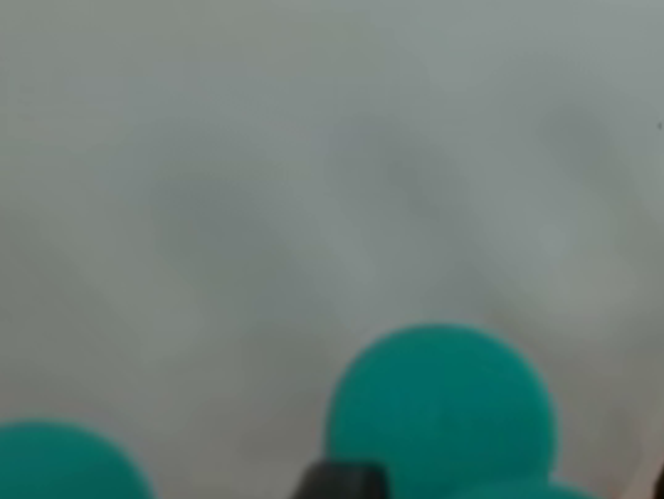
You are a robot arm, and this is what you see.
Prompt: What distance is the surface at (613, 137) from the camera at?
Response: 11.5 in

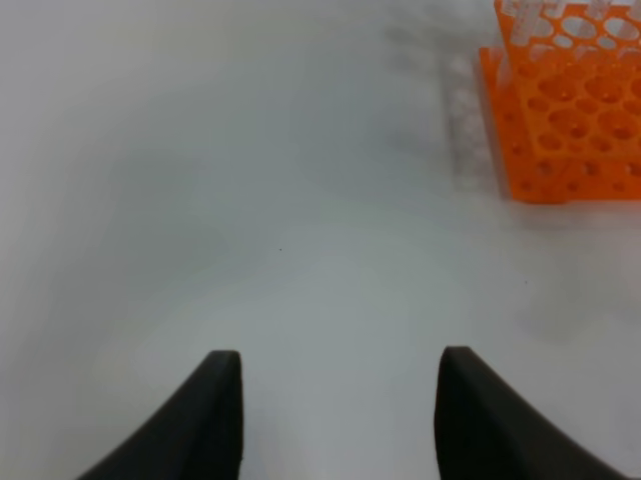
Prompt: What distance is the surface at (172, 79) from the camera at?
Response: 20.3 in

